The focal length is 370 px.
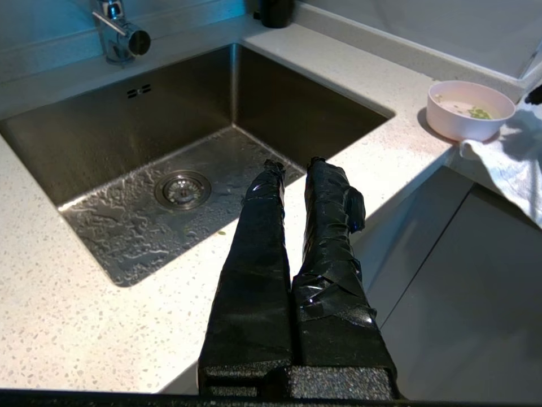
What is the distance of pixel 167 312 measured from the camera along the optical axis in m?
0.32

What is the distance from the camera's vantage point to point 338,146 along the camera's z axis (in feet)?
2.37

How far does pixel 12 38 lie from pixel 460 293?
89.9 centimetres

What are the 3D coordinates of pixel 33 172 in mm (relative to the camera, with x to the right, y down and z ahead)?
(-409, -53, 600)

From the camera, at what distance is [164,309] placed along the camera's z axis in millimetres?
326

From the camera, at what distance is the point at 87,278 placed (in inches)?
13.37

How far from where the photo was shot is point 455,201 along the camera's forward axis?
2.040 ft

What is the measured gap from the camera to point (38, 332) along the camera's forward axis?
298mm

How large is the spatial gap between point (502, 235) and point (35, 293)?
2.089 ft

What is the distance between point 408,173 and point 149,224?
457mm

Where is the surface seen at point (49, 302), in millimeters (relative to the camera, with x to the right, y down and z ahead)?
(-203, 91, 318)

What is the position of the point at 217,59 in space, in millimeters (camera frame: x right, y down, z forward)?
(-115, -304, 770)

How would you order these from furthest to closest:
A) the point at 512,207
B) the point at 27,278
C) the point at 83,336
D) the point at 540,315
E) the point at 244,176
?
the point at 244,176 > the point at 540,315 > the point at 512,207 > the point at 27,278 > the point at 83,336

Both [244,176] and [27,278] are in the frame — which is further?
[244,176]

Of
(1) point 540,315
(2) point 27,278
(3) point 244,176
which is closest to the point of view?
(2) point 27,278

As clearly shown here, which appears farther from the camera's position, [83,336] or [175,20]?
[175,20]

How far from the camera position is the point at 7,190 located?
411 mm

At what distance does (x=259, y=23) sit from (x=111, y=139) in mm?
433

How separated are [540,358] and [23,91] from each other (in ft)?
3.20

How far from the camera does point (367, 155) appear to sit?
521 mm

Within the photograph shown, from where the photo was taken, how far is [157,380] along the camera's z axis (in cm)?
28.1

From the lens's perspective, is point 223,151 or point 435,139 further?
point 223,151

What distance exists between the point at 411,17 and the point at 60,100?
0.64 metres
